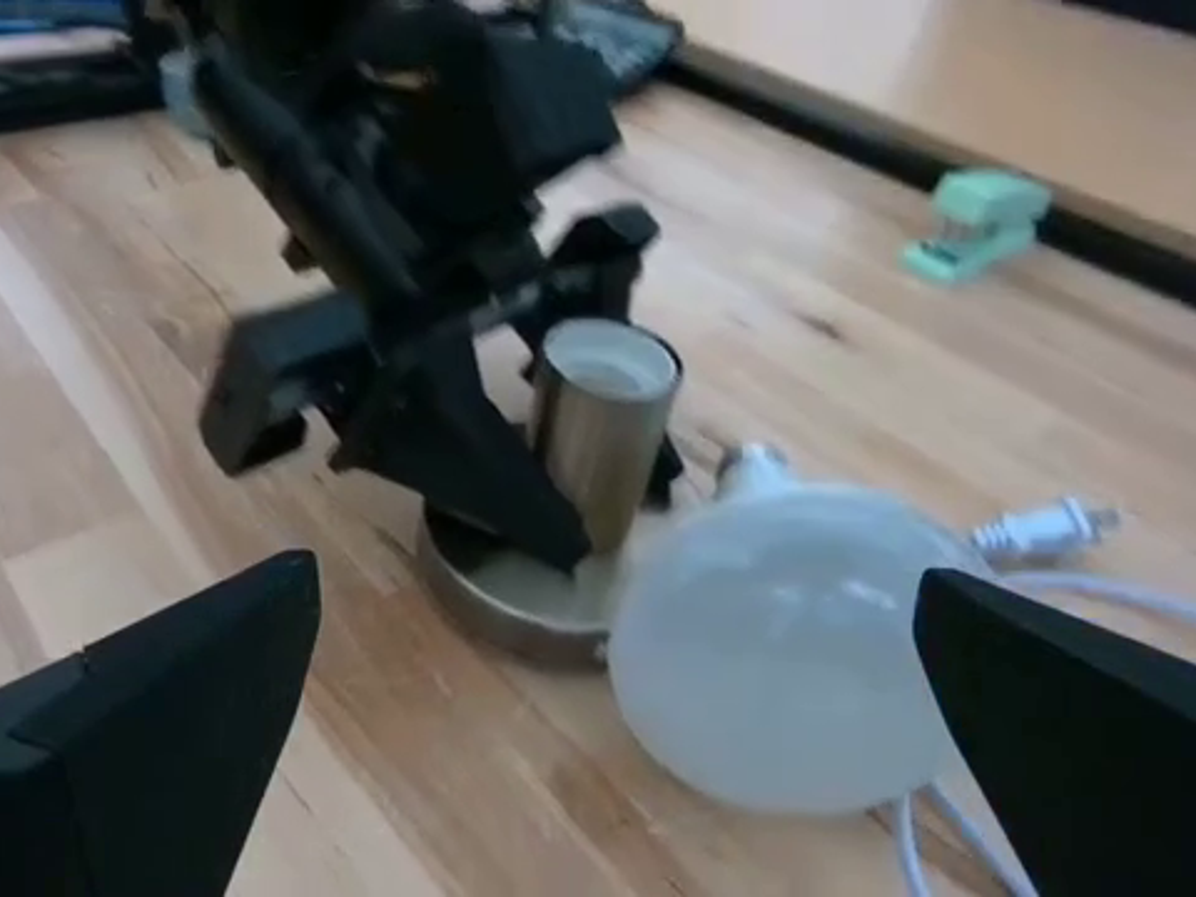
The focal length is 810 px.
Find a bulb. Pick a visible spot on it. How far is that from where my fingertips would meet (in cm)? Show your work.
Where the fingertips would meet: pixel (630, 586), depth ~ 10.9 cm
Bulb: pixel (768, 673), depth ~ 19.4 cm
Ahead = object depth - fingertip depth = 19.4 - 10.9 = 8.5 cm
Right of the fingertips ~ 4.2 cm
Down from the fingertips ~ 3.6 cm
Straight-line distance = sqrt(ahead**2 + right**2 + down**2) = sqrt(8.5**2 + 4.2**2 + 3.6**2) = 10.1 cm
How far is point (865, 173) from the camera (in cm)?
56.1
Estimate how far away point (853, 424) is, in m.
0.358
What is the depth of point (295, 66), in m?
0.243
